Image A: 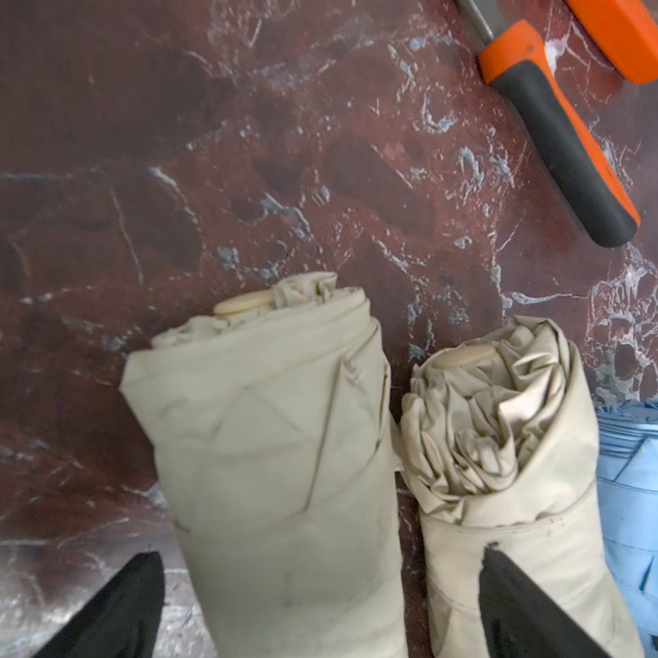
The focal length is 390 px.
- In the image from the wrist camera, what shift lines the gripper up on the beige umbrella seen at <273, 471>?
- To aim the arm at the beige umbrella seen at <273, 471>, jog it 9 mm left and 31 mm up.
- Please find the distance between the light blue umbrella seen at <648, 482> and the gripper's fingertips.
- The light blue umbrella seen at <648, 482> lies roughly 173 mm from the fingertips.
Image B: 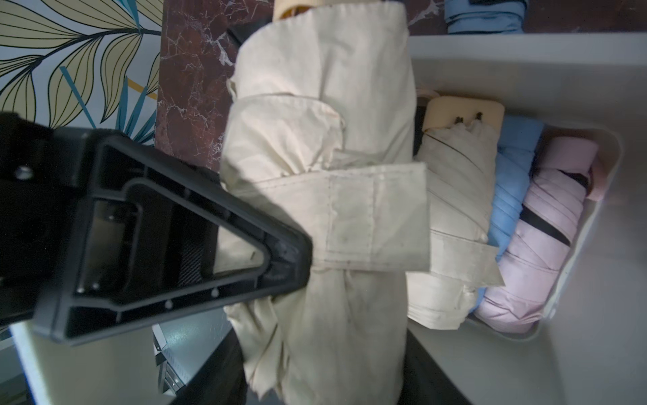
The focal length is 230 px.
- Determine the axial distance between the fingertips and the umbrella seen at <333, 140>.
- Counting only the direction the gripper points, the umbrella seen at <333, 140> is ahead of the jaw tips by 8 mm.
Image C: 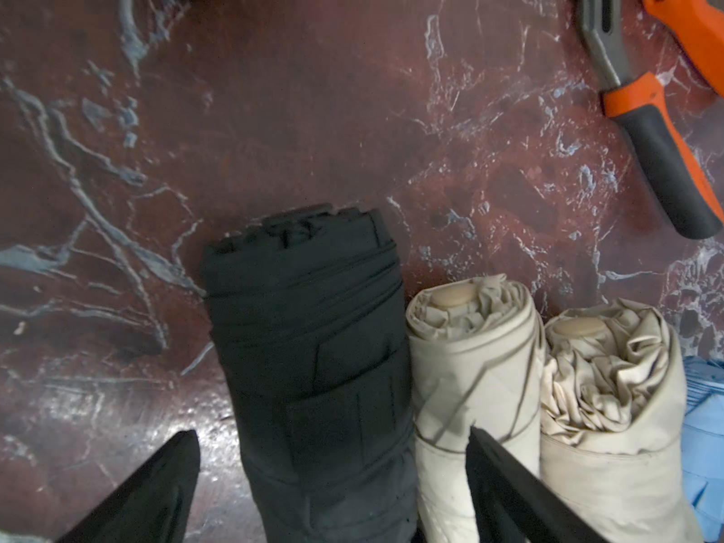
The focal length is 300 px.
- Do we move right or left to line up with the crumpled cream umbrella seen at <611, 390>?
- The side of the gripper that the crumpled cream umbrella seen at <611, 390> is on is the right.
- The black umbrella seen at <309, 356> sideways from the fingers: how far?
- The side offset from the fingertips to the black umbrella seen at <309, 356> works out to 5 mm left.
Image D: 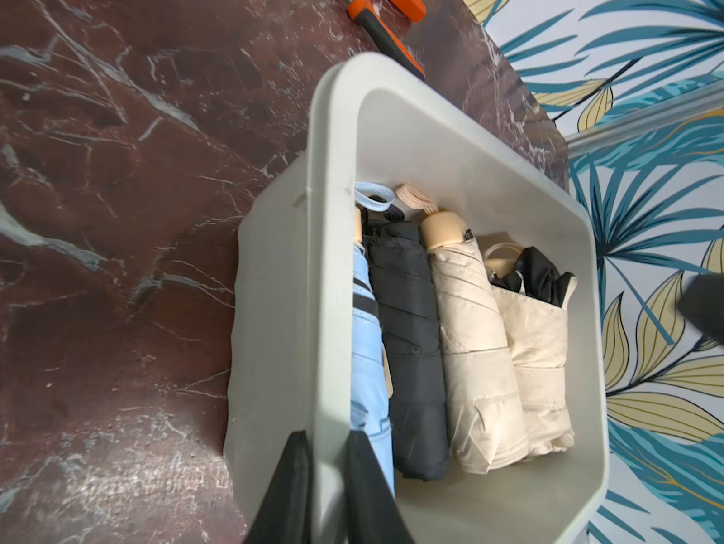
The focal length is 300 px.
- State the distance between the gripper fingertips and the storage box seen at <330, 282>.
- The Euclidean distance from the gripper fingertips to the storage box seen at <330, 282> is 47 mm.
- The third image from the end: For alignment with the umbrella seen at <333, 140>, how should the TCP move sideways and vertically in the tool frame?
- Getting the TCP in line with the umbrella seen at <333, 140> takes 4 mm right and 72 mm up.
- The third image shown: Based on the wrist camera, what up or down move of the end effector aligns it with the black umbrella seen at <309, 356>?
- Seen from the wrist camera, the black umbrella seen at <309, 356> sits off the gripper axis vertically, at 31 mm up.
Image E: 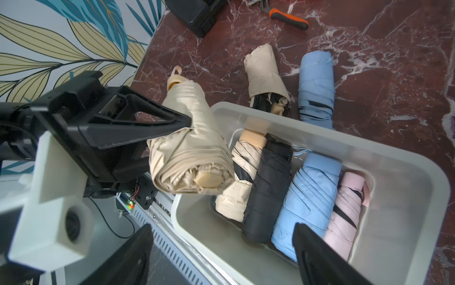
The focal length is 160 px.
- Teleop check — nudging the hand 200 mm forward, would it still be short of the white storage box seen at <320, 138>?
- No.
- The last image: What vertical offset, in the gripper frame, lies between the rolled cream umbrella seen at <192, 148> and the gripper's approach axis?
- In the tool frame, the up-or-down offset from the tool line to the rolled cream umbrella seen at <192, 148> is 27 mm up.
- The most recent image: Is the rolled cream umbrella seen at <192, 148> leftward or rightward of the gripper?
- To grasp the rolled cream umbrella seen at <192, 148>, the jaws have to slide left.
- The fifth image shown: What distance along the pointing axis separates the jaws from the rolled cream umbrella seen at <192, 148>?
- Projected onto the approach axis, the distance from the fingertips to the rolled cream umbrella seen at <192, 148> comes to 46 mm.
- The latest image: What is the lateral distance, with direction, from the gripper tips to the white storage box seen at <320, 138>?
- Taken left-right from the claw, the white storage box seen at <320, 138> is located 126 mm right.
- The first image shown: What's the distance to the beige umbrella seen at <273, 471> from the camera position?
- In camera coordinates, the beige umbrella seen at <273, 471> has a depth of 79 mm.
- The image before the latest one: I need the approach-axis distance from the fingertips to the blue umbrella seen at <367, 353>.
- Measured along the approach axis, the fingertips are short of the blue umbrella seen at <367, 353> by 33 mm.
